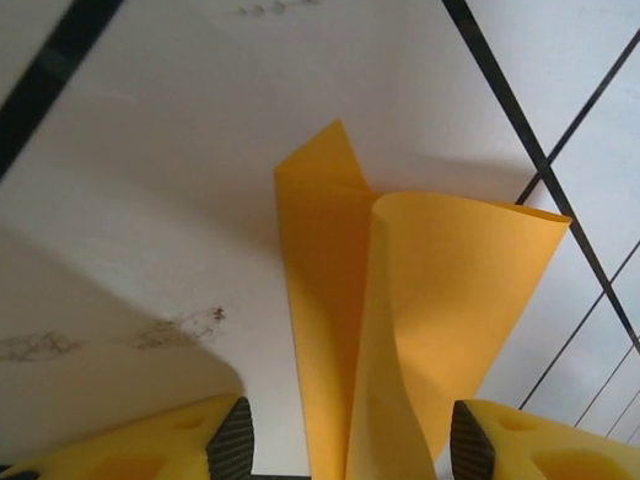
Which object has the greater depth, point [163, 70] or point [552, 200]?
Point [552, 200].

How far from point [552, 200] is point [89, 384]? Use centimeters.
Approximately 11.9 cm.

Point [464, 395] is how far from the camera? Use centimeters.
Approximately 13.7 cm.

